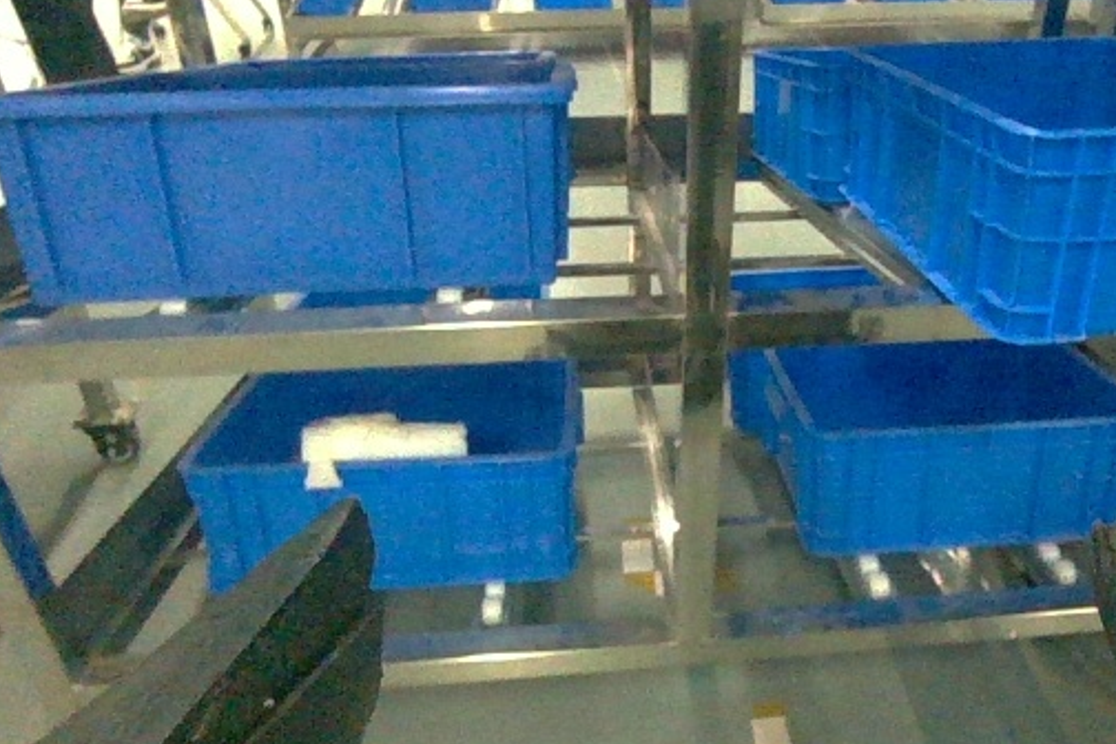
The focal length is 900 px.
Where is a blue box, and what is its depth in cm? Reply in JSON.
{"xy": [486, 517], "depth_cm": 99.5}
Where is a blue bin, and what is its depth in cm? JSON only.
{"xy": [1081, 187], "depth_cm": 62.2}
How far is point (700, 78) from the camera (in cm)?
64.7
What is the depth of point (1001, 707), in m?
1.20
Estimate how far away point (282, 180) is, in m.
0.72
